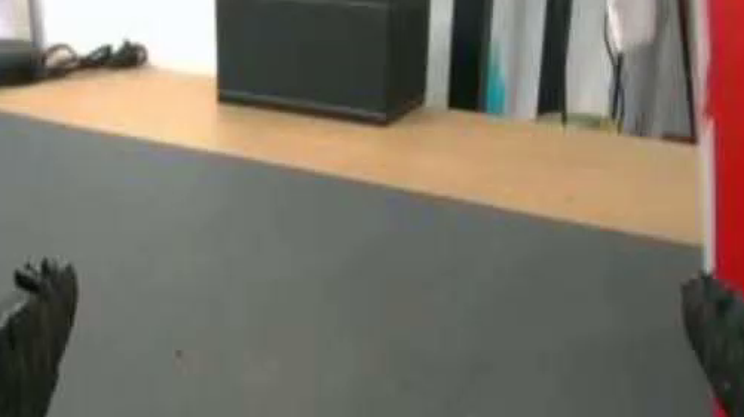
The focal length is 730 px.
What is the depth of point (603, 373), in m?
0.35
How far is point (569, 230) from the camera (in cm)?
49.7
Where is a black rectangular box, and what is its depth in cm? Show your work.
Pixel: (302, 43)
Endpoints: (217, 44), (426, 56)
Span in the image = √((426 - 217)² + (56 - 44)²) = 209 px
Physical span ≈ 22.6 cm
Distance = focal length · physical span / span in the image = 730 · 22.6 / 209 = 78.9 cm
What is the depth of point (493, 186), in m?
0.57
